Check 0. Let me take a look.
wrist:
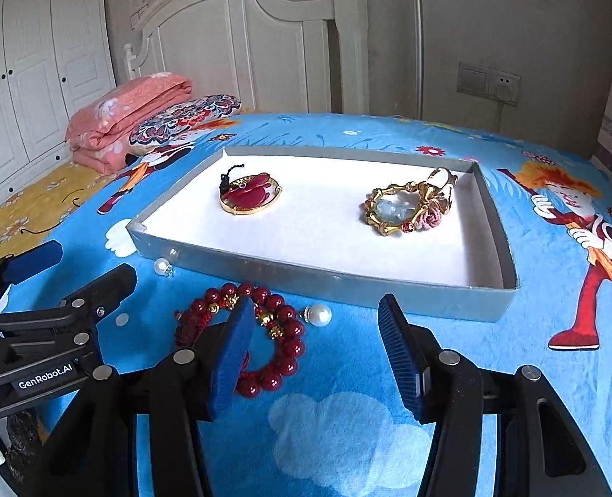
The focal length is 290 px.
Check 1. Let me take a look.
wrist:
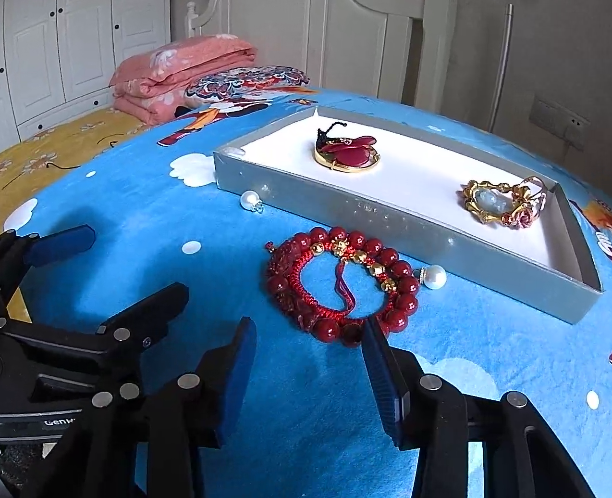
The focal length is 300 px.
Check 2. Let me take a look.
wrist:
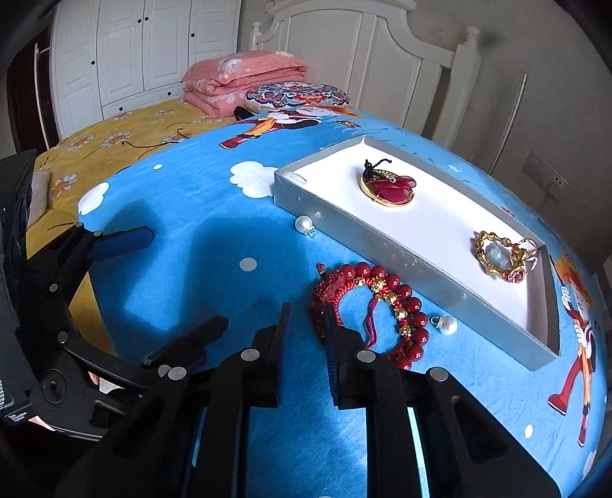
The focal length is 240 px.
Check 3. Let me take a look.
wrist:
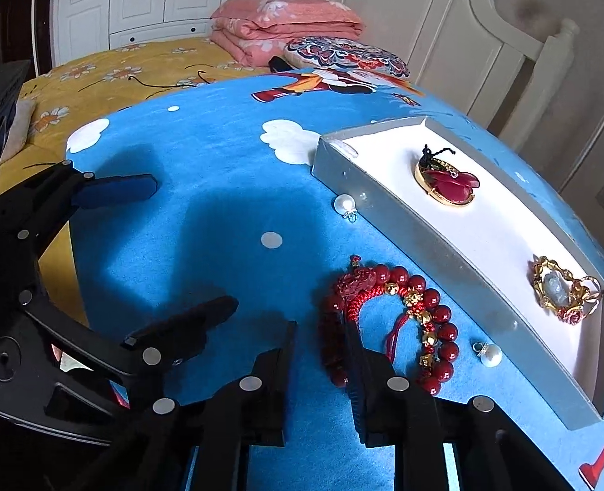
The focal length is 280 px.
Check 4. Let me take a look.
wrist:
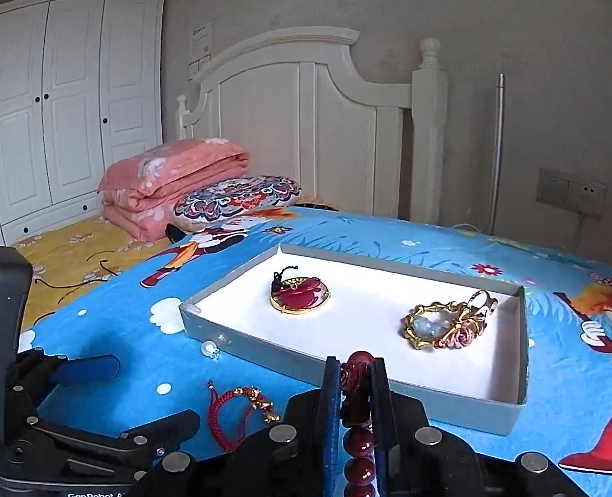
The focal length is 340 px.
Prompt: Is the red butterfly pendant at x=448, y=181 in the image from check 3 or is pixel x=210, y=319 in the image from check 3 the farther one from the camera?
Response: Looks like the red butterfly pendant at x=448, y=181 in the image from check 3.

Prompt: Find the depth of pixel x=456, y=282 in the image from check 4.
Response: Around 0.334m.

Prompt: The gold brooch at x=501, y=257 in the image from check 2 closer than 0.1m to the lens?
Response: nope

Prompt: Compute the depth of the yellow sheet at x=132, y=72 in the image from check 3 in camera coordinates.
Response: 0.806m.

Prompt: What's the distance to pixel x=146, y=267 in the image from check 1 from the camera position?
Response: About 0.169m.

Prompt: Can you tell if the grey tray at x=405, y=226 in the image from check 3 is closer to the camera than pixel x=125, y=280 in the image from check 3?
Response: nope

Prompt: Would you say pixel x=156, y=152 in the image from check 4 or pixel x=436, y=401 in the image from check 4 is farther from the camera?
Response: That's pixel x=156, y=152 in the image from check 4.

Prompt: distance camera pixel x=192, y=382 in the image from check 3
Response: Around 0.109m.

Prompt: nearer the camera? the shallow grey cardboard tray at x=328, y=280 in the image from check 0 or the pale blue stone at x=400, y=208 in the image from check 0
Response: Should be the shallow grey cardboard tray.

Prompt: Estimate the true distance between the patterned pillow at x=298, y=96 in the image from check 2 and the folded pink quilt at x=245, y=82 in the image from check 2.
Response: Straight line: 0.443m.

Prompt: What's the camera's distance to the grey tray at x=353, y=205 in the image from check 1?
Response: Somewhere near 0.178m.

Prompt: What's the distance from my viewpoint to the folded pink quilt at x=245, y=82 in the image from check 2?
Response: 0.846m.

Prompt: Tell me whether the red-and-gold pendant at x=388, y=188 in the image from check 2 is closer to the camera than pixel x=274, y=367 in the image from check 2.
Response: nope

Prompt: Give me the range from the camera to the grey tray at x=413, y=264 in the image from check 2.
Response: Somewhere near 0.152m.

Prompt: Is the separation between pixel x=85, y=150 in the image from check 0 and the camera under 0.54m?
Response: nope

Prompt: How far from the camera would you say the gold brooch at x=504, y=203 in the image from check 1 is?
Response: I'd say 0.200m.

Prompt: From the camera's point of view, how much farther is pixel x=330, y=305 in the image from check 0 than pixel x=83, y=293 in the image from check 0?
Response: Depth difference is 0.073m.

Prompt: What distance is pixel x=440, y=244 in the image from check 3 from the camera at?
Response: It's about 0.148m away.

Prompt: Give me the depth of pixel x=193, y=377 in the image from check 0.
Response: The camera is 0.072m from pixel x=193, y=377 in the image from check 0.

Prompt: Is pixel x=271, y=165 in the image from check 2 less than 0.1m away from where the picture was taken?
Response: nope

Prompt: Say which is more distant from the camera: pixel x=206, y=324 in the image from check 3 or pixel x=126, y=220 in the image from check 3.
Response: I think pixel x=126, y=220 in the image from check 3.

